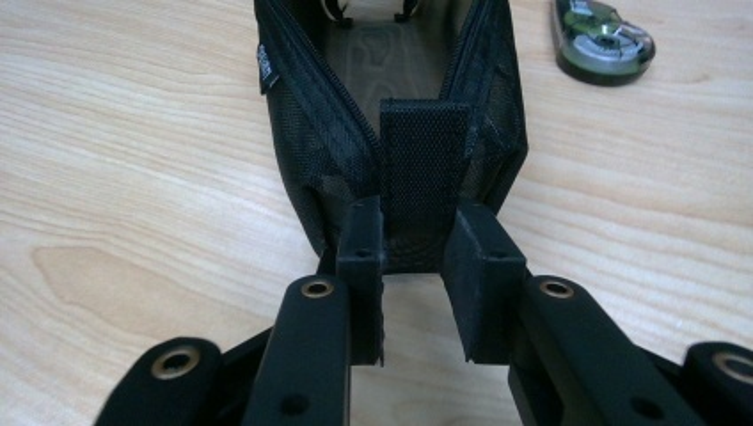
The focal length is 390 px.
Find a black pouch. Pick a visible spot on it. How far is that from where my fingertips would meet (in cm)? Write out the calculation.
Where the fingertips would meet: pixel (406, 235), depth ~ 11.2 cm
Black pouch: pixel (409, 75), depth ~ 22.3 cm
Forward = object depth - fingertip depth = 22.3 - 11.2 = 11.1 cm
Right of the fingertips ~ 1.0 cm
Down from the fingertips ~ -8.6 cm
Straight-line distance = sqrt(forward**2 + right**2 + down**2) = sqrt(11.1**2 + 1.0**2 + (-8.6)**2) = 14.1 cm
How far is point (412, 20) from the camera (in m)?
0.26
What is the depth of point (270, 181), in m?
0.18
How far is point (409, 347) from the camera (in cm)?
13.4
